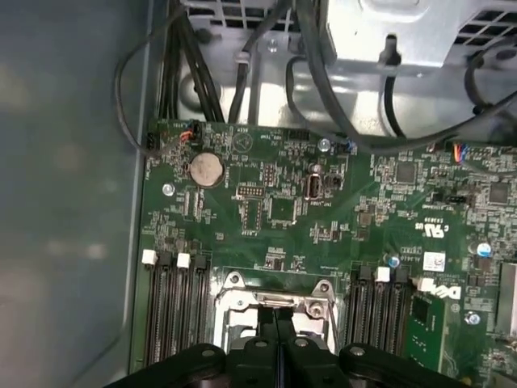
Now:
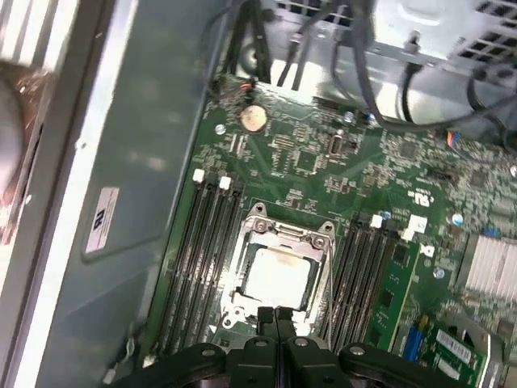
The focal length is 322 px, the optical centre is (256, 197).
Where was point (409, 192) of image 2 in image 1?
[416, 225]
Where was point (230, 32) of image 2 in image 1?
[160, 65]
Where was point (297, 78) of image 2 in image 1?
[254, 106]
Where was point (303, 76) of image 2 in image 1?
[260, 102]
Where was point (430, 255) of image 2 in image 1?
[457, 297]
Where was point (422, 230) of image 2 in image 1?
[441, 268]
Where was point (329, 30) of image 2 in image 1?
[280, 41]
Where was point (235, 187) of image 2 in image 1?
[197, 263]
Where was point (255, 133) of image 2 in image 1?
[212, 187]
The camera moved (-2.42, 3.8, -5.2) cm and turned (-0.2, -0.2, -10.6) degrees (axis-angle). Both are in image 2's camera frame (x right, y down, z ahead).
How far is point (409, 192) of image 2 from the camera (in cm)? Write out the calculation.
Match in image 1: (416, 225)
Lens distortion: small
Corrected for the turn = (416, 225) rotated by (0.2, 0.2, 10.6) degrees = (410, 253)
Shift in y = 253 - 192 = 61 px
Pixels from centre = 253 - 197 = 56 px
Depth = (focal length · move down - pixels from centre · move ahead) / shift = (322 · 3.8 - 56 · (-5.2)) / 61 = (1223.6 - (-291.2)) / 61 = 1514.8 / 61 = 24.8 cm
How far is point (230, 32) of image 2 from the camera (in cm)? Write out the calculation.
Match in image 1: (160, 65)
Lens distortion: small
Corrected for the turn = (160, 65) rotated by (0.2, 0.2, 10.6) degrees = (187, 48)
Shift in x = 187 - 230 = -43 px
Pixels from centre = 187 - 256 = -69 px
Depth = (focal length · move right - pixels from centre · move ahead) / shift = (322 · (-2.42) - (-69) · (-5.2)) / (-43) = (-779.24 - 358.8) / (-43) = -1138.04 / (-43) = 26.5 cm
